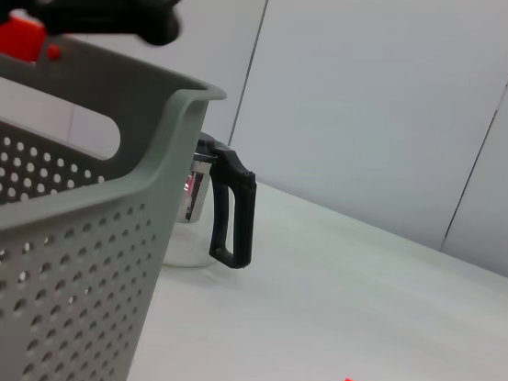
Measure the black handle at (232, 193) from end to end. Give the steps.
Physical size ~ 10.7 cm
Edge pixels: (232, 267), (233, 151)
Size in pixels = sqrt((233 - 232)**2 + (267 - 151)**2) = 116 px
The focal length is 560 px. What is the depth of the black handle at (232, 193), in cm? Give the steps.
Depth = focal length * physical size / size in pixels = 560 * 10.7 / 116 = 51.7 cm
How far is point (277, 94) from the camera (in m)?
0.895
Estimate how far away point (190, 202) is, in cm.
53.3
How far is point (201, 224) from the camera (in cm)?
64.6
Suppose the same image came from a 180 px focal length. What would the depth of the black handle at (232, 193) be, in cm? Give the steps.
Depth = focal length * physical size / size in pixels = 180 * 10.7 / 116 = 16.6 cm
